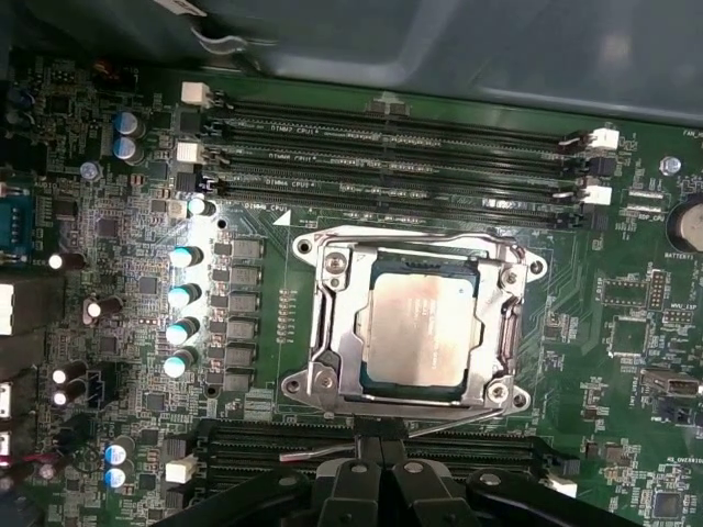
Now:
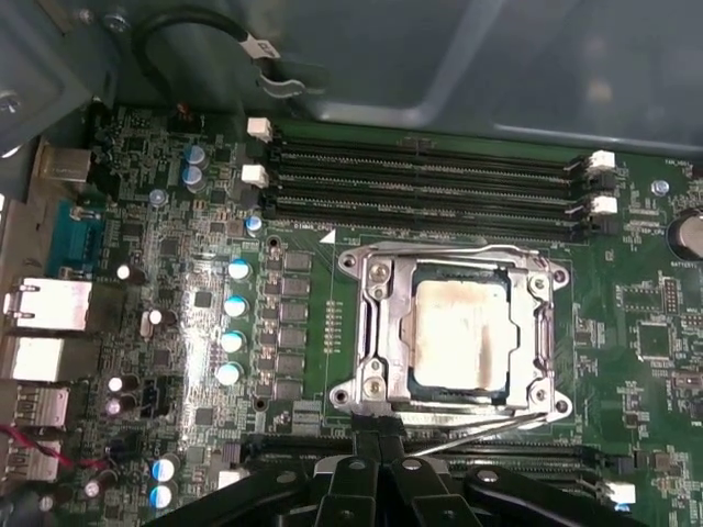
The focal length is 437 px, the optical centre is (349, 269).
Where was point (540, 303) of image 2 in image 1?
[511, 298]
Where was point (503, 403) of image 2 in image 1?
[458, 399]
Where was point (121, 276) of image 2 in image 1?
[54, 265]
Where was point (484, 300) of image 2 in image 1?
[449, 295]
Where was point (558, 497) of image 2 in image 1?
on the gripper
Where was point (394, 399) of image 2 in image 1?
[347, 392]
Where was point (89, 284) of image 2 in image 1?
[11, 287]
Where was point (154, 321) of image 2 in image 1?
[93, 314]
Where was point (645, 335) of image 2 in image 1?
[620, 331]
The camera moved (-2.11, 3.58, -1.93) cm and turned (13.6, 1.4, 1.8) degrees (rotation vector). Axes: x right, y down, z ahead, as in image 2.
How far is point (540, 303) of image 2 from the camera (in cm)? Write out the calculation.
In image 1: (511, 298)
Lens distortion: small
Corrected for the turn = (511, 298) rotated by (-13.6, -1.4, -1.8) degrees = (508, 400)
Parallax in y = 400 - 303 = 97 px
Pixels from centre = 400 - 269 = 131 px
Depth = (focal length × move down - pixels from centre × move ahead) / parallax = (437 × 3.58 - 131 × (-1.93)) / 97 = (1564.46 - (-252.83)) / 97 = 1817.29 / 97 = 18.7 cm
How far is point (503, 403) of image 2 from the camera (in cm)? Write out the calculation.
In image 1: (458, 399)
Lens distortion: small
Corrected for the turn = (458, 399) rotated by (-13.6, -1.4, -1.8) degrees = (464, 518)
Parallax in y = 518 - 403 = 115 px
Pixels from centre = 518 - 269 = 249 px
Depth = (focal length × move down - pixels from centre × move ahead) / parallax = (437 × 3.58 - 249 × (-1.93)) / 115 = (1564.46 - (-480.57)) / 115 = 2045.03 / 115 = 17.8 cm
